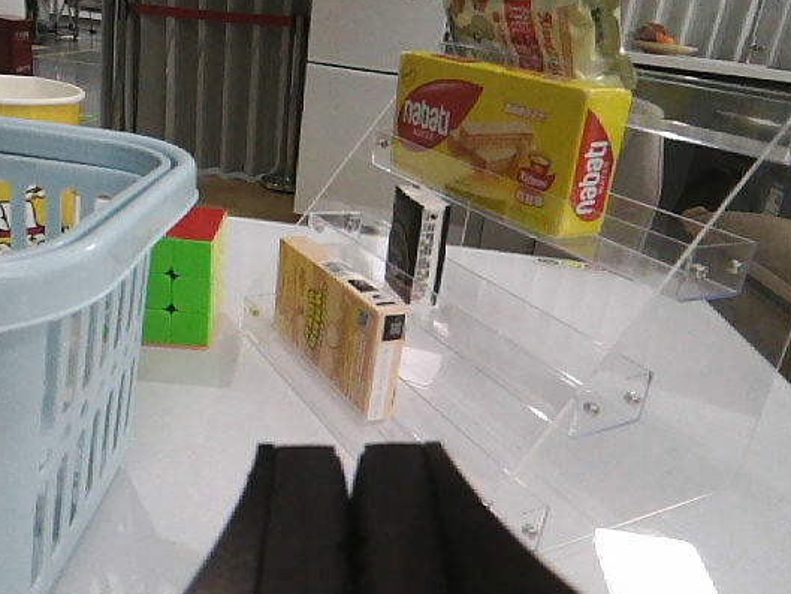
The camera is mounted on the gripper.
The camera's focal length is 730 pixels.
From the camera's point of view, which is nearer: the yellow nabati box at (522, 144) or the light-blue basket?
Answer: The light-blue basket
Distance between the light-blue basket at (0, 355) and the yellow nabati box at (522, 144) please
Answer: 349 millimetres
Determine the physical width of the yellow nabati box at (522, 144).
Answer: 91 millimetres
